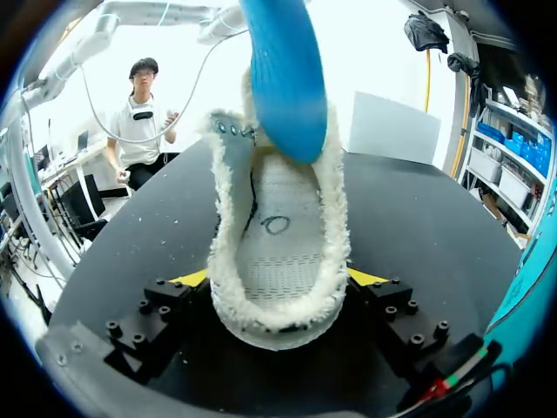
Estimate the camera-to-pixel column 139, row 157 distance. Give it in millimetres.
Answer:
Roughly 987 mm
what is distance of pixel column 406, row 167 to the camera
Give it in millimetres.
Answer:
Roughly 328 mm
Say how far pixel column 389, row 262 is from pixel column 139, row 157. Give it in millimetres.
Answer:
Roughly 1453 mm
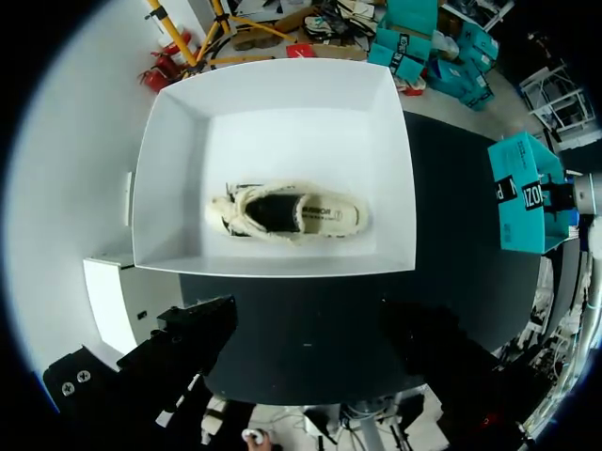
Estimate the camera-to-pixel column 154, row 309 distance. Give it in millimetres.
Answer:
Roughly 803 mm
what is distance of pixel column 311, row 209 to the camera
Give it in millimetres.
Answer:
Roughly 320 mm
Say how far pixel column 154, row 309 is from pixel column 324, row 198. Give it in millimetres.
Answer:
Roughly 1114 mm
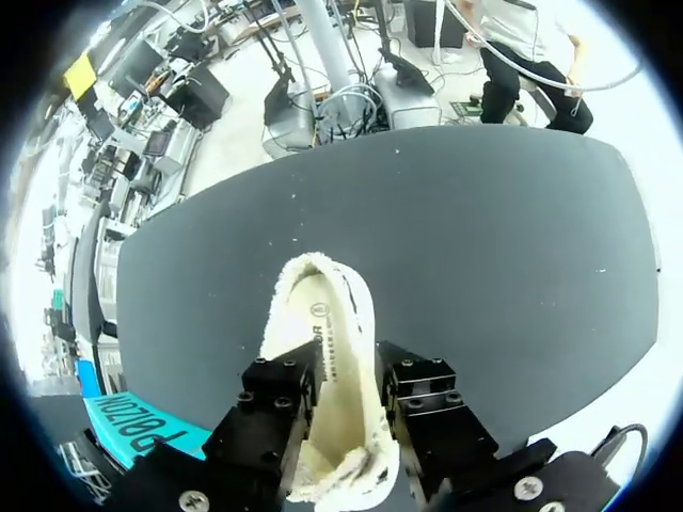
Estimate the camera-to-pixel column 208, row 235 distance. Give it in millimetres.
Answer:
Roughly 261 mm
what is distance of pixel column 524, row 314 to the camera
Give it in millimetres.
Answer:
Roughly 164 mm
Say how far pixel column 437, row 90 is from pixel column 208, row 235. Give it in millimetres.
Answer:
Roughly 1542 mm
